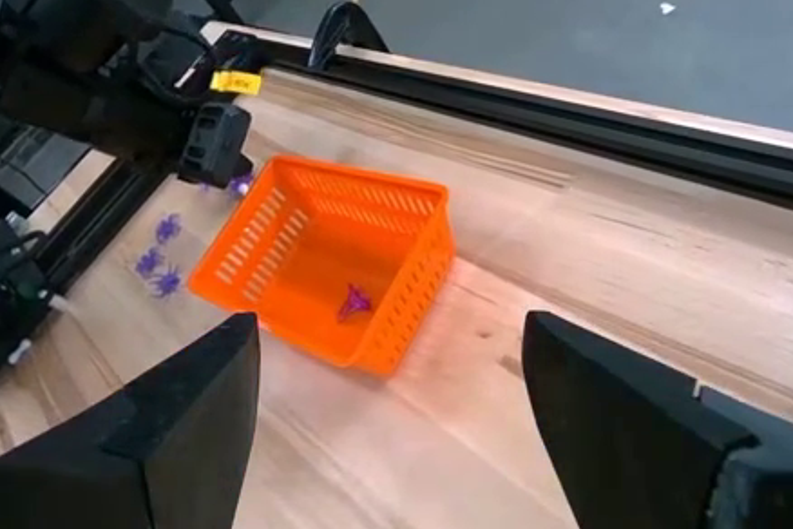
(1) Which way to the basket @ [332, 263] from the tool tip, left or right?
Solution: I'd say left.
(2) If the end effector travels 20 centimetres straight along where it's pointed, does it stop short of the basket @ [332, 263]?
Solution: Yes.
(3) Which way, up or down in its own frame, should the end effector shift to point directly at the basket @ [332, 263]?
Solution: It's down.
